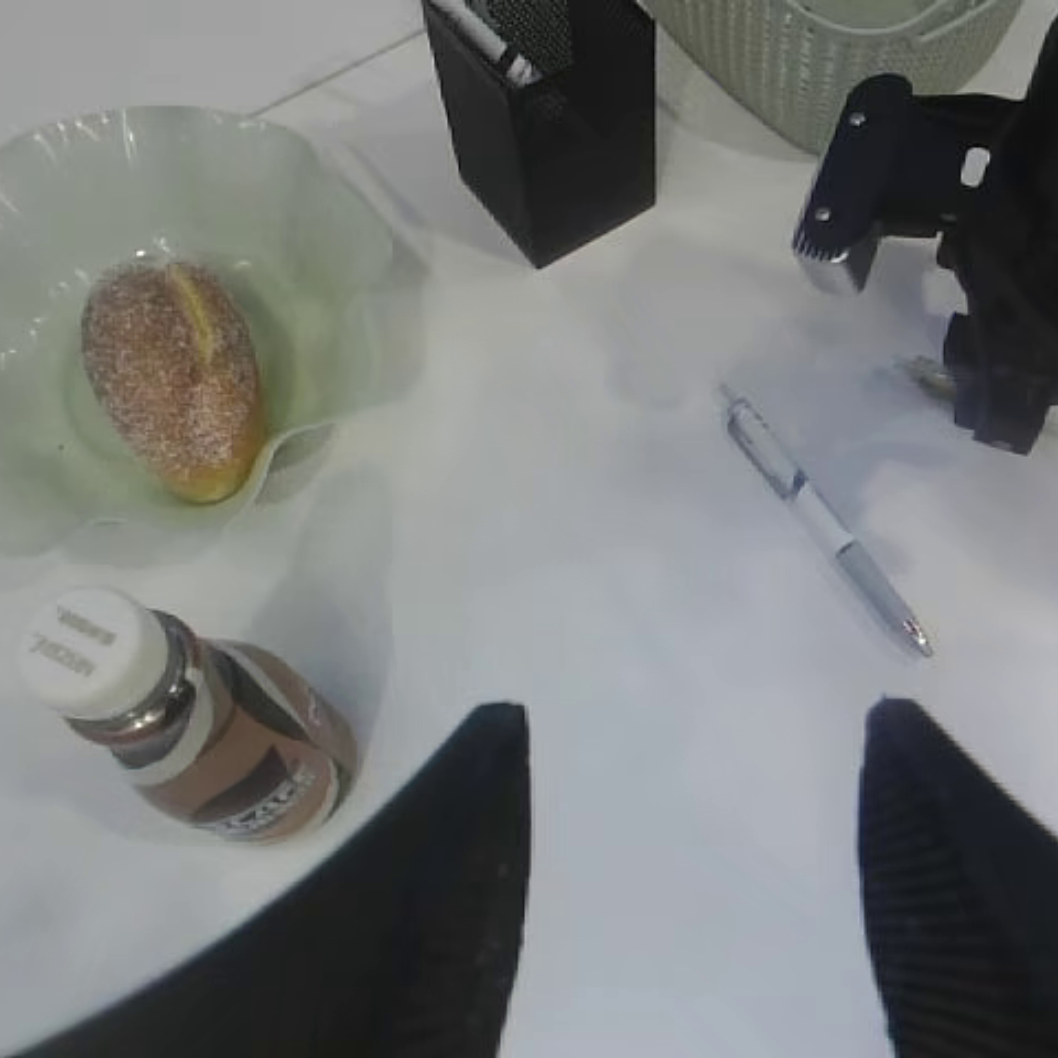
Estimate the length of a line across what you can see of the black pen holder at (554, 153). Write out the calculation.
Physical span ≈ 9.4 cm
Edges: (452, 133), (653, 133)
Span in the image = 653 − 452 = 201 px
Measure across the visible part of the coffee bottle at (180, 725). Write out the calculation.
Physical span ≈ 5.1 cm
Edges: (148, 798), (217, 643)
Span in the image = √((217 − 148)² + (798 − 643)²) = 170 px
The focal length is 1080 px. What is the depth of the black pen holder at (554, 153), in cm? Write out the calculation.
Distance from the camera = focal length × physical span / span in the image = 1080 × 9.4 / 201 = 50.5 cm
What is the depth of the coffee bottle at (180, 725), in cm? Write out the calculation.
Distance from the camera = focal length × physical span / span in the image = 1080 × 5.1 / 170 = 32.4 cm
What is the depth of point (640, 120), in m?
0.489
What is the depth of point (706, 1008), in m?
0.386
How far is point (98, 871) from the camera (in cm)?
40.3
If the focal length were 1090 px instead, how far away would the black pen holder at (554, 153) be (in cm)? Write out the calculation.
Distance from the camera = focal length × physical span / span in the image = 1090 × 9.4 / 201 = 51.0 cm
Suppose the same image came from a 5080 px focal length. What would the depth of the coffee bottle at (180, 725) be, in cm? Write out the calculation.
Distance from the camera = focal length × physical span / span in the image = 5080 × 5.1 / 170 = 152.4 cm
